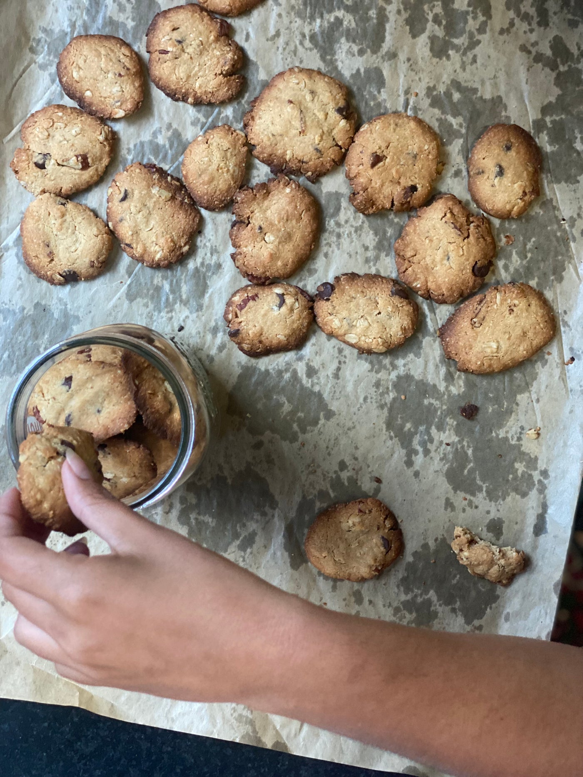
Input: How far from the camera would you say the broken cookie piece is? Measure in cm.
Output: 50.0 centimetres.
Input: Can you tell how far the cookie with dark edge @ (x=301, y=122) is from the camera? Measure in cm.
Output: 51.0 centimetres.
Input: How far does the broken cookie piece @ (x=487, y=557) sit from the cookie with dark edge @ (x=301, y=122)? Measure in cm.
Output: 27.4 centimetres.
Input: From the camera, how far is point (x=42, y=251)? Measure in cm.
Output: 51.9 centimetres.
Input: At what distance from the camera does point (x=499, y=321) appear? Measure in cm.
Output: 50.6 centimetres.
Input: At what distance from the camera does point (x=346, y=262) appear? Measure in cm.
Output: 51.9 centimetres.
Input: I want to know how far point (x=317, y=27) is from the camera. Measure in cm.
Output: 51.5 centimetres.
